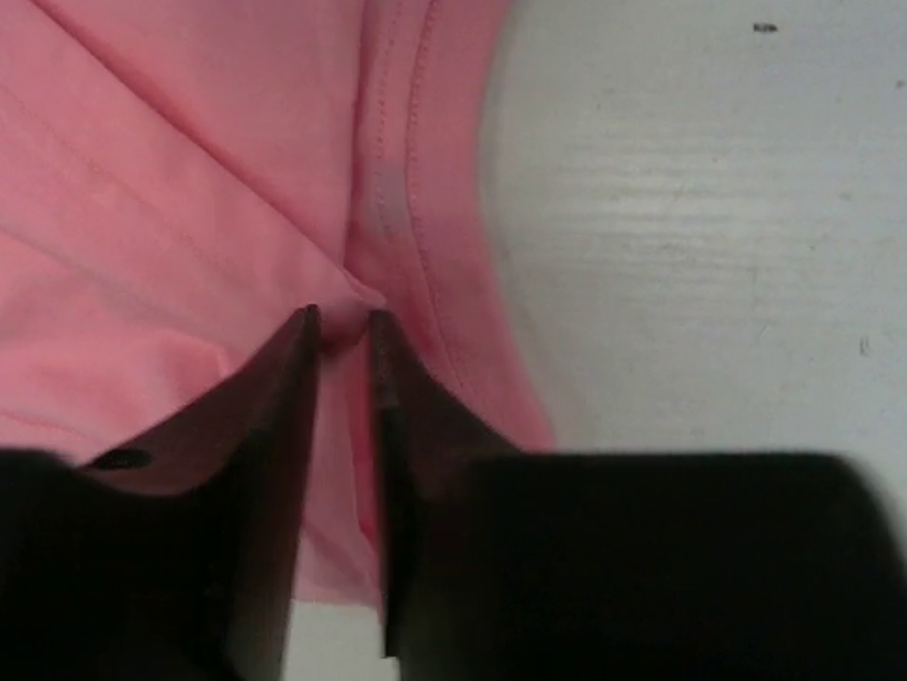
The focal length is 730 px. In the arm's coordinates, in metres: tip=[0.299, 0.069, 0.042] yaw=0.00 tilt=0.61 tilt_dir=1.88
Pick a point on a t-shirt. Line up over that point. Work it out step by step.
T-shirt: at (112, 66)
Where the gripper would land: (360, 298)
Error right in the picture ≈ -0.057 m
Error up in the picture ≈ 0.050 m
Picture right, in the arm's axes = (cos(yaw), sin(yaw)) = (cos(0.00), sin(0.00)) = (1.000, 0.000)
Picture up, in the arm's axes = (-sin(yaw), cos(yaw)) = (0.000, 1.000)
Move = error right × picture right + error up × picture up = -0.057 × (1.000, 0.000) + 0.050 × (0.000, 1.000) = (-0.057, 0.050) m
Target = tip + move = (0.299, 0.069) + (-0.057, 0.050) = (0.242, 0.119) m
Distance to move = √((-0.057)² + 0.050²) = 0.076 m
Lined up already (within 0.02 m)? 0.076 ≥ 0.02, so no
